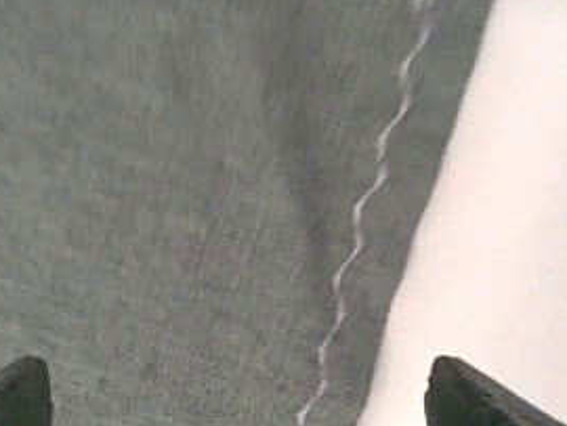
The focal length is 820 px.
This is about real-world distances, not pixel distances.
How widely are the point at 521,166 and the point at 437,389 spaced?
13.7 centimetres

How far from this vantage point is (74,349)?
262 mm

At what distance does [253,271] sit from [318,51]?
0.071 meters

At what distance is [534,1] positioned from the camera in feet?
0.830

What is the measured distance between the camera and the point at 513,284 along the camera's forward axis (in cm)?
26.6

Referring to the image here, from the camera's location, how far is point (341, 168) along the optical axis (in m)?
0.258

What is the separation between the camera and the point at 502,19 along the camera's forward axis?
0.831ft

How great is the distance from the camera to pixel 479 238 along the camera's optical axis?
0.863 ft

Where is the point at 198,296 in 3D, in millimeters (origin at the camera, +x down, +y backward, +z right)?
(27, -262, -27)

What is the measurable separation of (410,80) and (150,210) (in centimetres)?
8.9

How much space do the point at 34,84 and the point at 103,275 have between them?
6.2 centimetres

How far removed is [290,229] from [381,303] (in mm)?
38

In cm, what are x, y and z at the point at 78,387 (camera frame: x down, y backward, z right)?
(5.7, -26.4, -6.8)

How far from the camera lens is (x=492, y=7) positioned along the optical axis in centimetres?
25.3

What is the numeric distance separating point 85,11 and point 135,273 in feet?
0.266

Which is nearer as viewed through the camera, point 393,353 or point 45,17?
point 45,17

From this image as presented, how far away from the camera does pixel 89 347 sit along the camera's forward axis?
0.860 feet

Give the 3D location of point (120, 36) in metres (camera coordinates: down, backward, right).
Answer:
(-0.052, -0.248, -0.049)

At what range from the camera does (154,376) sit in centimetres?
26.5
